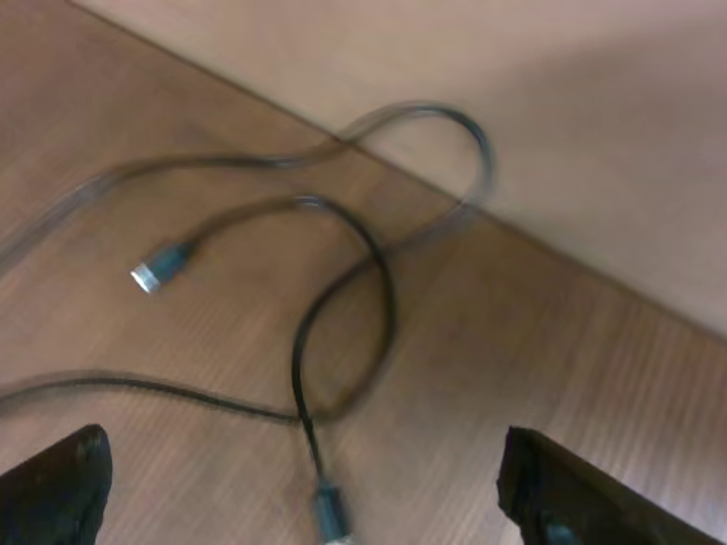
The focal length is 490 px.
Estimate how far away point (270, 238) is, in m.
0.228
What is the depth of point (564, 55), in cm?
16.0
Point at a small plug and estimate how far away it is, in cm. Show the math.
Pixel: (158, 270)
Edge pixels: (139, 283), (190, 245)
Size in pixels = sqrt((190 - 139)^2 + (283 - 245)^2) = 64 px
Real size: about 2.8 cm
Distance = focal length * real size / size in pixels = 490 * 2.8 / 64 = 21.4 cm
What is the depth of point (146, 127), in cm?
25.3
